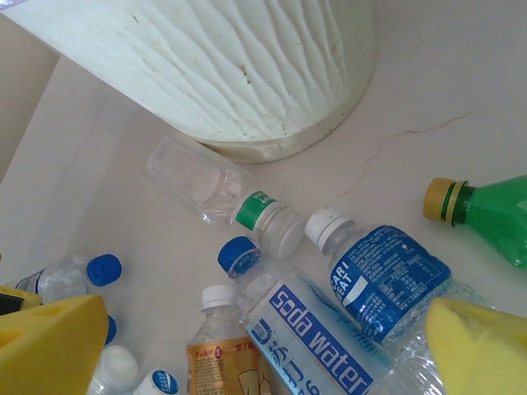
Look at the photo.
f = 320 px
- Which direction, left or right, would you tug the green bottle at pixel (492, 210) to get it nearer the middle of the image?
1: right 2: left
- 2
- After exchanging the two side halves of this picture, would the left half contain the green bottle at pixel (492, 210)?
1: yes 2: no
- 1
